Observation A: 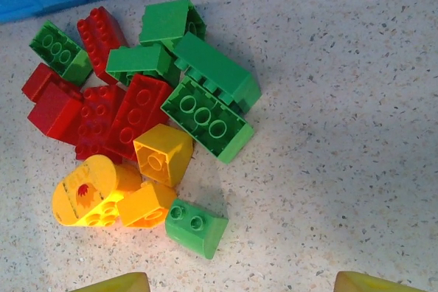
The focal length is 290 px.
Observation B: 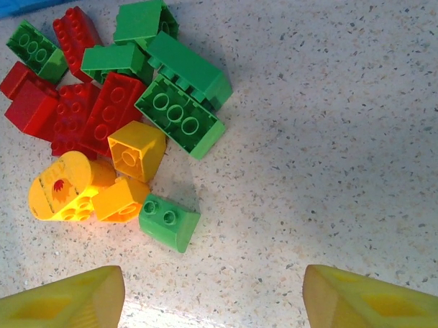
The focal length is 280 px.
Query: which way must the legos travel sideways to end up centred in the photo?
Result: right
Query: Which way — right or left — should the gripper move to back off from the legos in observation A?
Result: right
